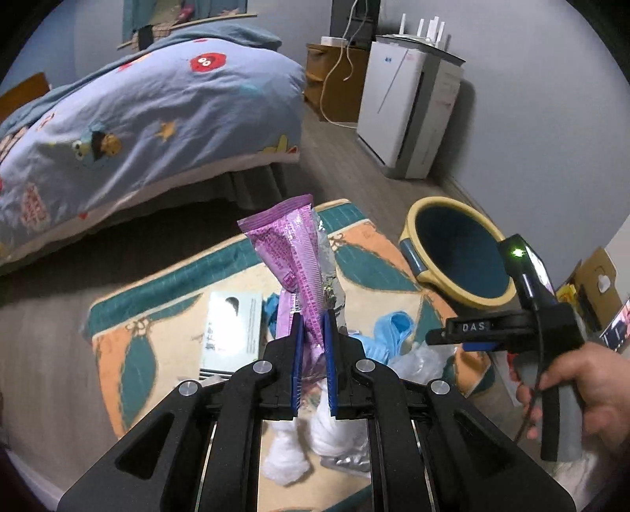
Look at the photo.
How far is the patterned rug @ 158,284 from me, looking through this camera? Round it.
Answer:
Around 12in
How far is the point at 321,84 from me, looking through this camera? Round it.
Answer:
Around 45in
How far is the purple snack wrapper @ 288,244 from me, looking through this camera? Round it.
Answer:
Around 5in
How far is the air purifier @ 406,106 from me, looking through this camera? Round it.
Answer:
Around 28in
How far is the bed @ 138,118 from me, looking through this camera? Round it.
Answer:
Around 13in
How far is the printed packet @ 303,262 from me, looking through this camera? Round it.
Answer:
Around 5in
